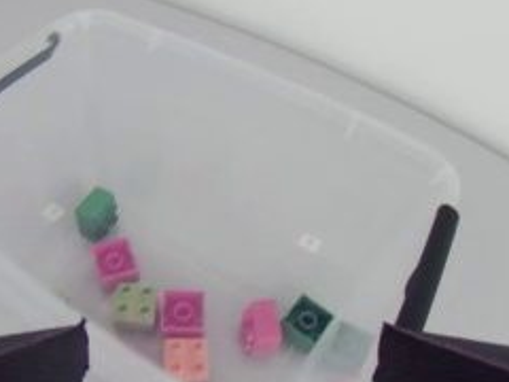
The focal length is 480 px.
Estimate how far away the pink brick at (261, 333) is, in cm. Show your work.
True span ≈ 4.0 cm
Opposite edges: (261, 300), (261, 355)
Apparent span = 355 − 300 = 55 px
Depth = focal length × true span ÷ apparent span = 480 × 4.0 ÷ 55 = 34.9 cm
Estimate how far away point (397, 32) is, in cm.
53.1
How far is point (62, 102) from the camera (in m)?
0.34
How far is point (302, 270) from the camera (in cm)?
36.1
